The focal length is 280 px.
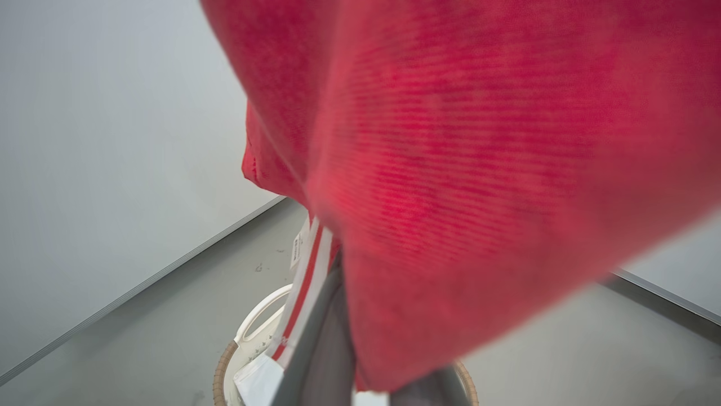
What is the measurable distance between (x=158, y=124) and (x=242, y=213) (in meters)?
0.253

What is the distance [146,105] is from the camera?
396 mm

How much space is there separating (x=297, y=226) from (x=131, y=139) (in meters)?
0.397

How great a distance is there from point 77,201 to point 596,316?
0.916 metres

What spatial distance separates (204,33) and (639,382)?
90.9 cm

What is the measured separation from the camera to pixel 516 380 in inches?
17.80

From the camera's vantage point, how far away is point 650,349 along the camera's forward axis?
47.7cm

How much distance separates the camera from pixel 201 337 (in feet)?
1.690

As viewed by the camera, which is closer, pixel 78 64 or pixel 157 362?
pixel 78 64

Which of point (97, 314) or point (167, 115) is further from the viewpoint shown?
point (97, 314)

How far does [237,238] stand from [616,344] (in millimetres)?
829

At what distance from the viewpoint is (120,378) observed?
1.501 ft

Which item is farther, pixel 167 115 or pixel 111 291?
pixel 111 291

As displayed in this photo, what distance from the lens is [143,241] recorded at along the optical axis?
481 mm

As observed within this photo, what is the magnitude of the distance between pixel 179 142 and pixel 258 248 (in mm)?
309

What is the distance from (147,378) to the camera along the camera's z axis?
460mm

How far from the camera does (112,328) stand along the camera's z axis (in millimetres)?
523

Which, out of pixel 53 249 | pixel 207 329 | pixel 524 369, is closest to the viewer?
pixel 53 249

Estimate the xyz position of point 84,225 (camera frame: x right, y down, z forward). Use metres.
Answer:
(-0.416, 0.035, 0.400)

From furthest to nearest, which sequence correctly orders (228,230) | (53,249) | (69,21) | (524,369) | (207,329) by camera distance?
1. (228,230)
2. (207,329)
3. (524,369)
4. (53,249)
5. (69,21)

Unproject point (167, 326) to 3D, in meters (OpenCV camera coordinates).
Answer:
(-0.379, 0.244, 0.530)

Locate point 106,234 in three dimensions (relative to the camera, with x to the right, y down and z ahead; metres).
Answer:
(-0.408, 0.052, 0.429)

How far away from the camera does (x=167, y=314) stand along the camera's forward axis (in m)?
0.549
